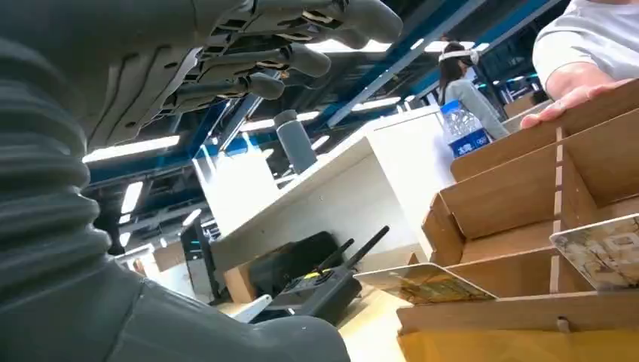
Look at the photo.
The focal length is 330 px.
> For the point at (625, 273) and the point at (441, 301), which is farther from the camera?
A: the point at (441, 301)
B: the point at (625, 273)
A
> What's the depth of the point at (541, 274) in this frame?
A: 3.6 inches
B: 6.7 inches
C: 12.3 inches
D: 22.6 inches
B
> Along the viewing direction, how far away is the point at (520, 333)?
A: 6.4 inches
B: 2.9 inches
A
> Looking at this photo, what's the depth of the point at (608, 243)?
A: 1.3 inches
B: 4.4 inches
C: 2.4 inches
B
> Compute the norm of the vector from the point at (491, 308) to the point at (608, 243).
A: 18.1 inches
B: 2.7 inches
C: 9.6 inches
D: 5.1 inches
B
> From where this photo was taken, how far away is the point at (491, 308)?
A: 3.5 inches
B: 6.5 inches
B
